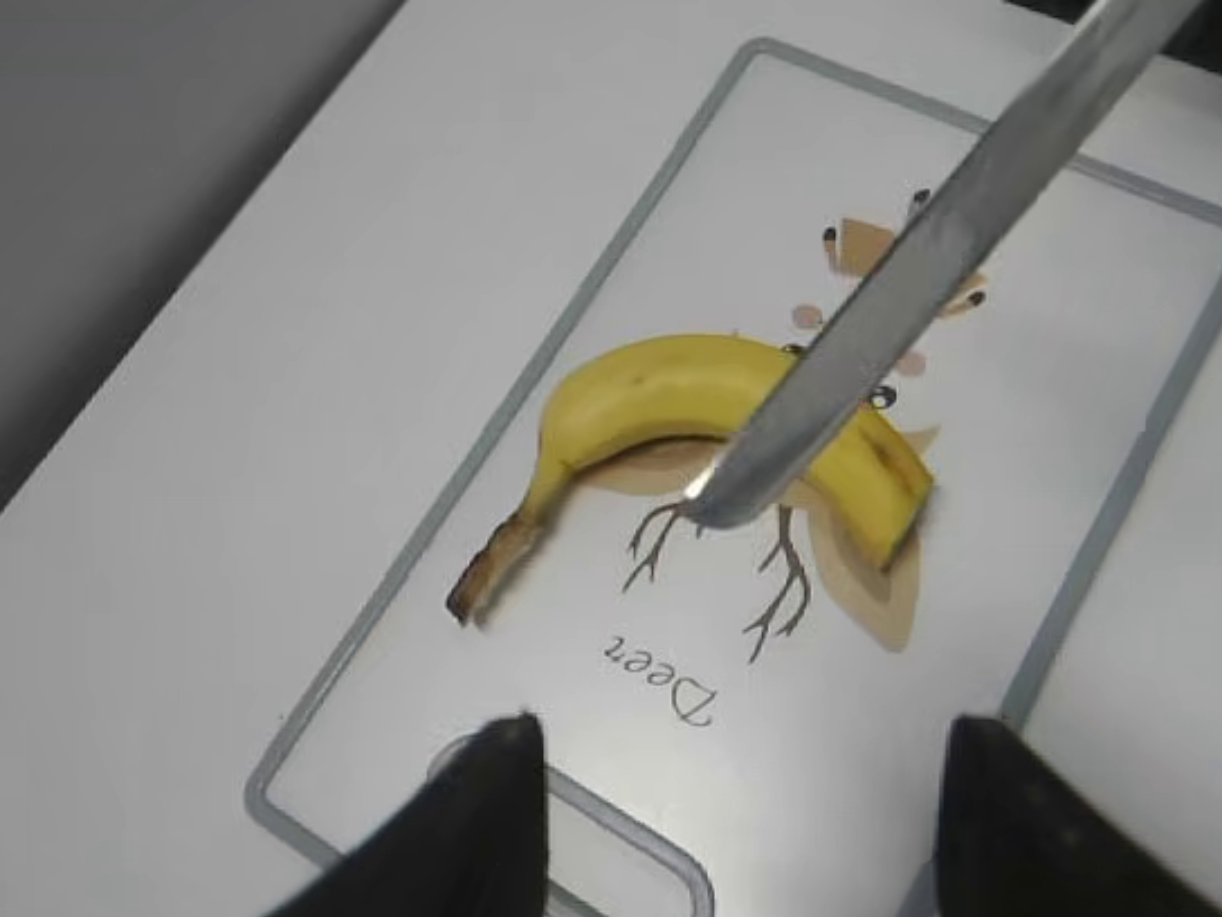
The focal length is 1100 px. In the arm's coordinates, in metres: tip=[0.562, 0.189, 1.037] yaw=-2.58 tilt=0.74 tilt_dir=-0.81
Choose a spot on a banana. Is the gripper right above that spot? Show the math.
Banana: at (697, 383)
Going straight down, the gripper lands at: (863, 885)
Gap right in the image ≈ -0.051 m
Gap up in the image ≈ 0.163 m
Image right, in the arm's axes = (cos(yaw), sin(yaw)) = (cos(-2.58), sin(-2.58)) = (-0.846, -0.533)
Image up, in the arm's axes = (-sin(yaw), cos(yaw)) = (0.533, -0.846)
Move = gap right · image right + gap up · image up = -0.051 · (-0.846, -0.533) + 0.163 · (0.533, -0.846) = (0.130, -0.111) m
Goal = tip + move = (0.562, 0.189) + (0.130, -0.111) = (0.692, 0.078) m
Length of the move = √(0.130² + (-0.111)²) = 0.171 m
Lined up (within 0.02 m)? 0.171 ≥ 0.02, so no
